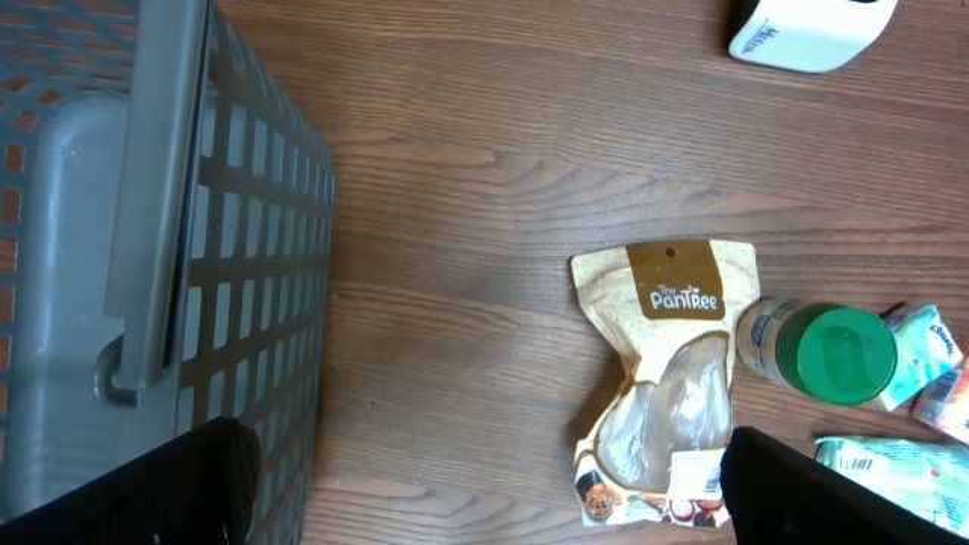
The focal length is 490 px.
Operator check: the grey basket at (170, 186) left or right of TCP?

Left

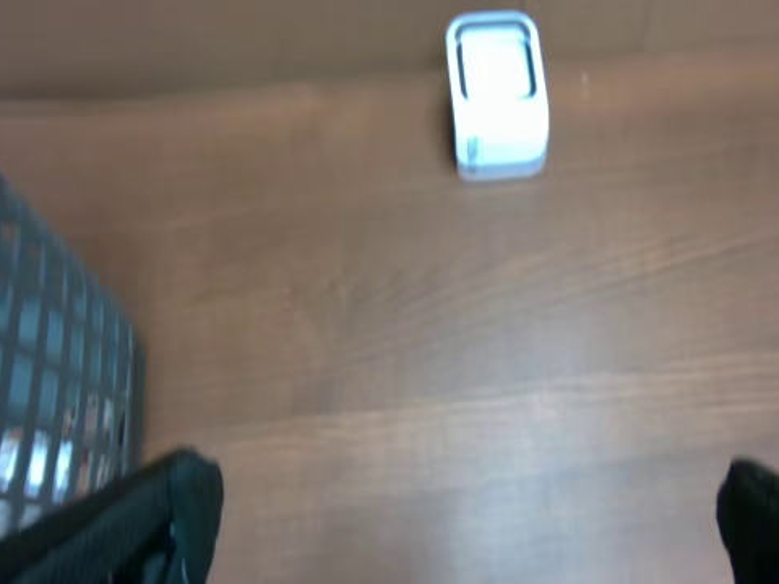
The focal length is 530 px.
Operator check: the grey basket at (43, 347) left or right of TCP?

Left

